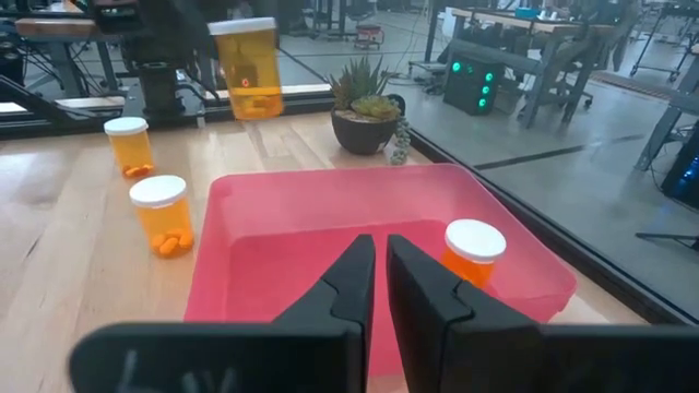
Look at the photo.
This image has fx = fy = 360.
Question: depth check: point <682, 284> beyond point <536, 171>?
Answer: Nope.

Question: how far apart point <268, 222> and point <533, 156>
Answer: 9.3 ft.

Question: What is the depth value of point <268, 222>?
Answer: 1.2 ft.

Question: Is distance camera to point <403, 301> smaller than 0.4 ft?
Answer: Yep.

Question: Which is the more faraway one, point <156, 170> or point <679, 178>?
Answer: Point <679, 178>.

Question: Less than 5 ft between the lens and point <533, 156>?
Answer: Nope.

Question: What distance separates point <156, 170> from point <403, 301>?
Answer: 1.5 ft.

